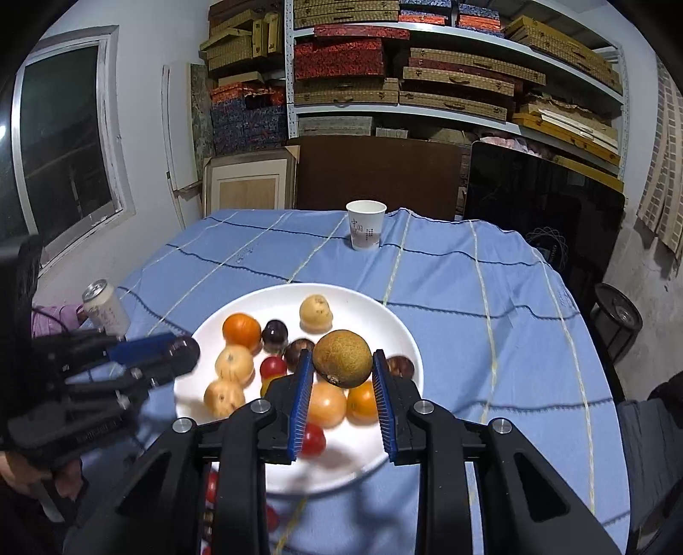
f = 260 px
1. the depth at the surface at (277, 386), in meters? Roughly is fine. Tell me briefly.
Maybe 0.09 m.
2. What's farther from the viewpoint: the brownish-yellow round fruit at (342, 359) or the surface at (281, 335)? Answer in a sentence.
I'd go with the surface at (281, 335).
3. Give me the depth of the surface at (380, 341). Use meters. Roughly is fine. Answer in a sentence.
That's 0.29 m.
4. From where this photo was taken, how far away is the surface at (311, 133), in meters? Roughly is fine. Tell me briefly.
1.22 m, roughly.
